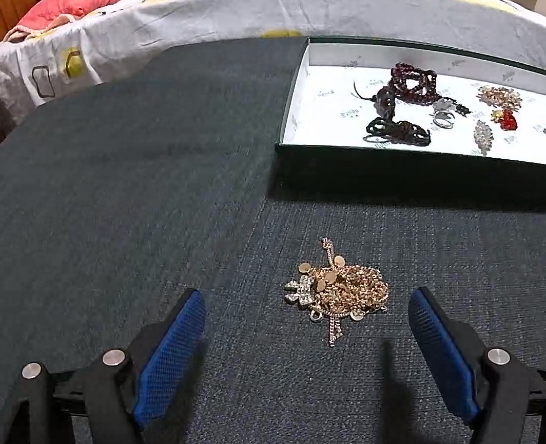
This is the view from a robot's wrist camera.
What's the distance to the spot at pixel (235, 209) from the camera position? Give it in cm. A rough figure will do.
19
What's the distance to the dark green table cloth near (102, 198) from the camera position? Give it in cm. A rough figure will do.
21
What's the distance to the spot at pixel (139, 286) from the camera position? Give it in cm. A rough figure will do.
16
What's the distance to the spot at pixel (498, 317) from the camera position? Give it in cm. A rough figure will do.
12
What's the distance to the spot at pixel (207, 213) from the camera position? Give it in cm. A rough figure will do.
19
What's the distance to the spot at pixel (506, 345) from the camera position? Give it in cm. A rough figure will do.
11
